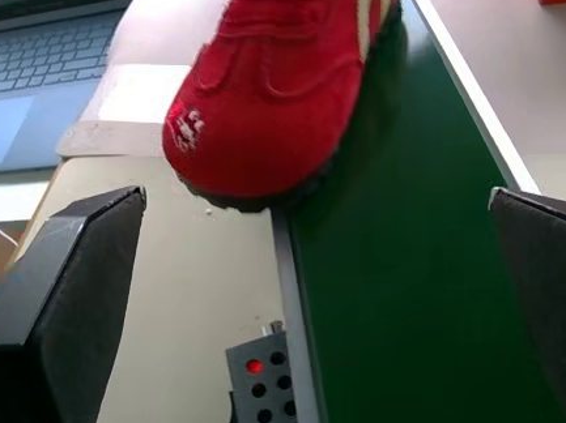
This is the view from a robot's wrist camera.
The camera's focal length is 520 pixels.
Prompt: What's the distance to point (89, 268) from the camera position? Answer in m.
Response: 0.075 metres

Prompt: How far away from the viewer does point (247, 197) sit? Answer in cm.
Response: 17.2 centimetres

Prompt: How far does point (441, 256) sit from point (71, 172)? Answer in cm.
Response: 24.8 centimetres

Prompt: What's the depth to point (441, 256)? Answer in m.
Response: 0.158 metres

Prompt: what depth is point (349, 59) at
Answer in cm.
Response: 17.4 centimetres

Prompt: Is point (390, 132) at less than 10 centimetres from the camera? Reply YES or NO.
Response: NO

